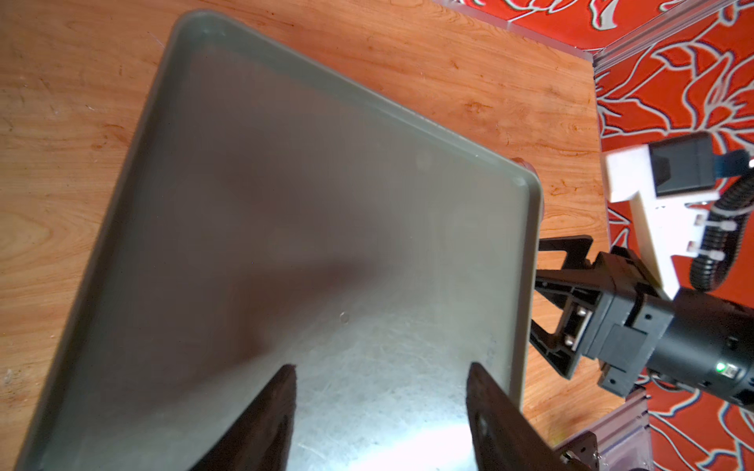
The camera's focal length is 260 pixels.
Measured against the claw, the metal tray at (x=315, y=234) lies left.
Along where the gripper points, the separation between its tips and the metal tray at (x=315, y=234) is 2 inches.
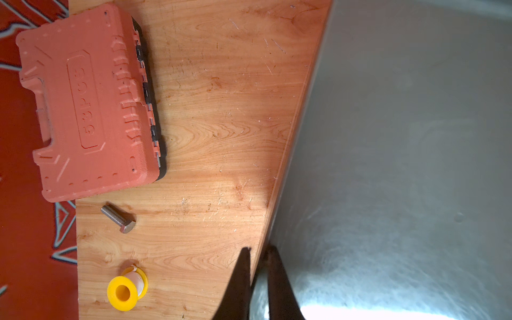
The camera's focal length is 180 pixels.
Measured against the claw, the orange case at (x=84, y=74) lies left.
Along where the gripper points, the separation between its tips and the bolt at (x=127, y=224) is 7 inches.
